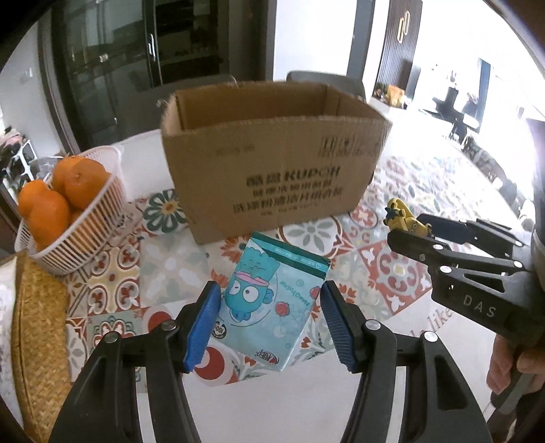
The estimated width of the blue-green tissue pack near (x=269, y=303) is 49 mm.
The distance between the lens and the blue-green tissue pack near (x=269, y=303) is 111 mm.
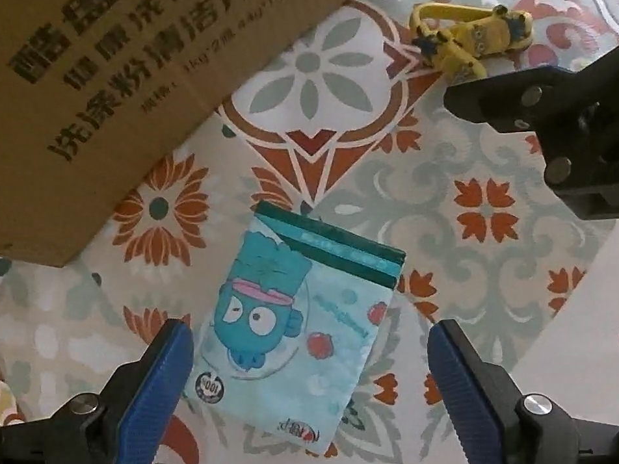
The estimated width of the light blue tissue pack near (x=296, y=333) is 52 mm.
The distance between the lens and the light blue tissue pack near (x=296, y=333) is 119 mm.
